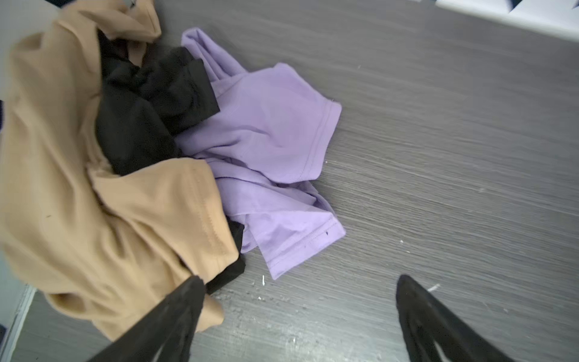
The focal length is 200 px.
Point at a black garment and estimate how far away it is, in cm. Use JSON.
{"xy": [157, 100], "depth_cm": 17.7}
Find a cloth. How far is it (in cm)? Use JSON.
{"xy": [262, 144], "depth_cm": 20.0}
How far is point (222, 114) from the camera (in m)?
0.204
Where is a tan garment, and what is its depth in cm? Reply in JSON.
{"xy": [97, 243], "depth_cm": 12.7}
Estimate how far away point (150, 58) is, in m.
0.257
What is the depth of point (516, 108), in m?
0.253
